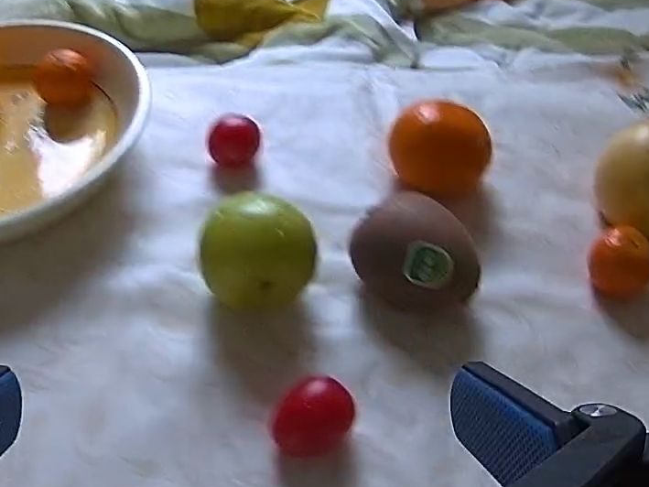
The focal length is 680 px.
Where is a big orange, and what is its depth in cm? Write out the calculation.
Location: (441, 145)
Endpoints: (390, 130), (488, 167)
Apparent size = √((488 - 390)² + (167 - 130)²) = 105 px
Real size ≈ 5.6 cm
Distance from the camera = focal length · real size / apparent size = 680 · 5.6 / 105 = 36.3 cm
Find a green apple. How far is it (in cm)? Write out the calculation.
Location: (258, 250)
Endpoints: (198, 251), (318, 251)
Apparent size = 318 - 198 = 120 px
Real size ≈ 5.1 cm
Distance from the camera = focal length · real size / apparent size = 680 · 5.1 / 120 = 28.9 cm
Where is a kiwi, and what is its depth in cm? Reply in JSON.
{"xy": [416, 250], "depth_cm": 28.7}
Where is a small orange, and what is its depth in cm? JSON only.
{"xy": [621, 262], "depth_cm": 30.0}
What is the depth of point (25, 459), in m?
0.256
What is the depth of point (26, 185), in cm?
35.9
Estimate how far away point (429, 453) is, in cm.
25.8
